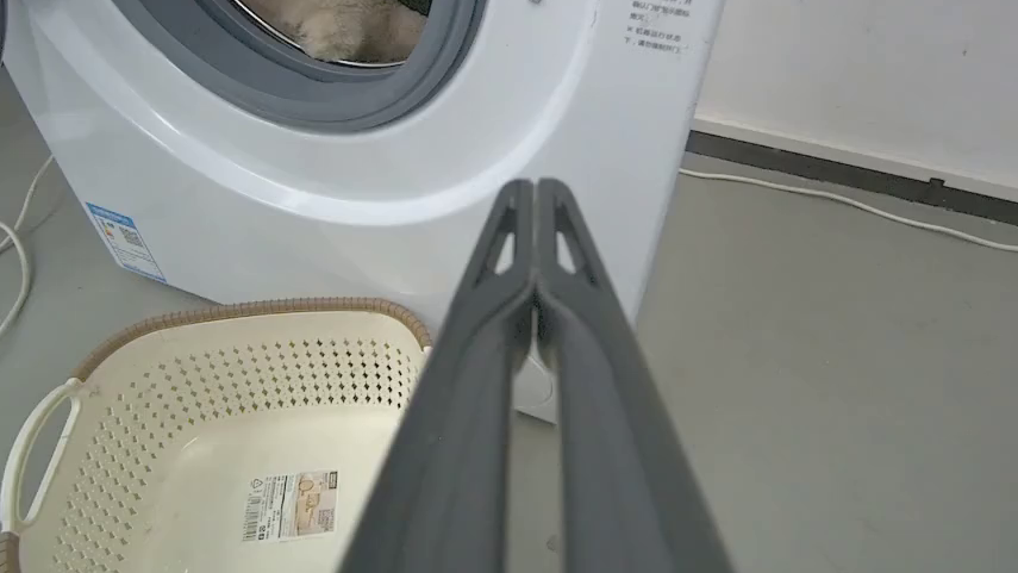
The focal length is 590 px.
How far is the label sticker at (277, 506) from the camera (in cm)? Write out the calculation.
Actual size ≈ 8.8 cm
Opposite edges: (245, 506), (335, 506)
Size in the image = 335 - 245 = 90 px
Depth = focal length * actual size / size in the image = 590 * 8.8 / 90 = 57.7 cm
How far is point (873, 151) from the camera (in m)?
0.862
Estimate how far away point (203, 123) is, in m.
0.533
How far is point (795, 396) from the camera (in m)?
0.679
